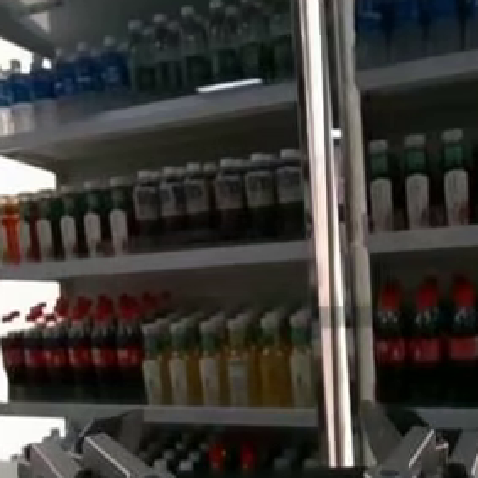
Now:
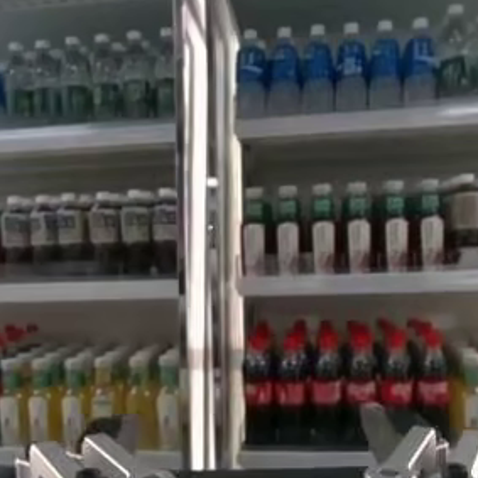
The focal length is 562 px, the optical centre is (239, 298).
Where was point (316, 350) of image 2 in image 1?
[451, 305]
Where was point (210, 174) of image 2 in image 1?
[331, 131]
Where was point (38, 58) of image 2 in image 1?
[156, 33]
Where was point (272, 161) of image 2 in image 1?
[398, 110]
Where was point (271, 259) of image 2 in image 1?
[399, 214]
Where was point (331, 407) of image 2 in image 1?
[470, 364]
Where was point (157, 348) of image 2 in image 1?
[286, 309]
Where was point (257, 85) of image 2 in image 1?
[378, 31]
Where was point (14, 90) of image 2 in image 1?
[136, 67]
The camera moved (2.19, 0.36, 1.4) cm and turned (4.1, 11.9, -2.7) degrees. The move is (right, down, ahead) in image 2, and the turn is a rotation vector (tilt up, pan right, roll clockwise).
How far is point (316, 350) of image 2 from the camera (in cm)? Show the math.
Same point in image 1: (451, 305)
Lens distortion: small
With the camera's turn undone = (451, 305) rotated by (-4.1, -11.9, 2.7) degrees = (325, 351)
Disparity in x = 325 - 316 = 9 px, too small to triangulate
Depth by eye ≈ 116.2 cm
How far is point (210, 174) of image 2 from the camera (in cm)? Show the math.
Same point in image 1: (331, 131)
Lens distortion: small
With the camera's turn undone = (331, 131) rotated by (-4.1, -11.9, 2.7) degrees = (219, 178)
Disparity in x = 219 - 210 = 9 px, too small to triangulate
Depth by eye ≈ 112.3 cm
